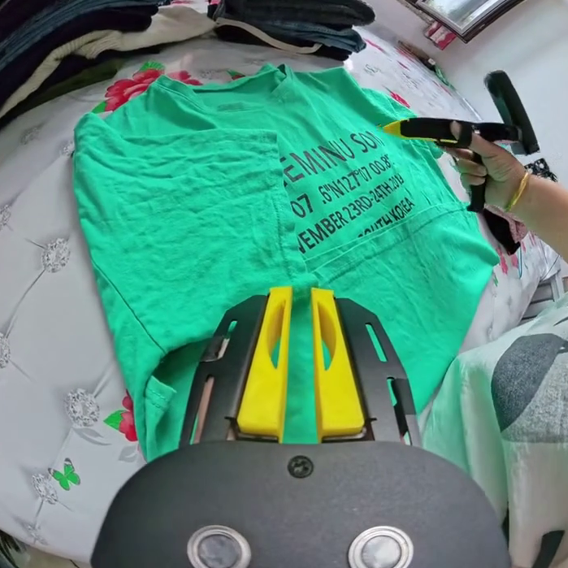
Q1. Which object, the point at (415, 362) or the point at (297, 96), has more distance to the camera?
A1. point at (297, 96)

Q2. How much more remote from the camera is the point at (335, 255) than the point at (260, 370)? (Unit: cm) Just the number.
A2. 16.4

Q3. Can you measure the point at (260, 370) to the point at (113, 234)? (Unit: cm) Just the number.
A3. 18.3

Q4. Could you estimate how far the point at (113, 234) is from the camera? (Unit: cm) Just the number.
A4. 16.8

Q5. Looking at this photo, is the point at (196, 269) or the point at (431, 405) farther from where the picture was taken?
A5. point at (431, 405)

